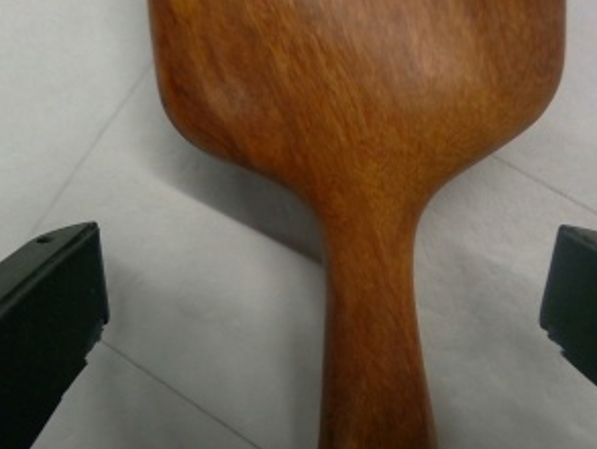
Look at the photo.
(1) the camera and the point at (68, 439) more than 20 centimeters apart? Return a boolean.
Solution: false
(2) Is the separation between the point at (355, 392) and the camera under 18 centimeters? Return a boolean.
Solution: true
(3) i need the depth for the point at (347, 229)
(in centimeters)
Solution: 8.4
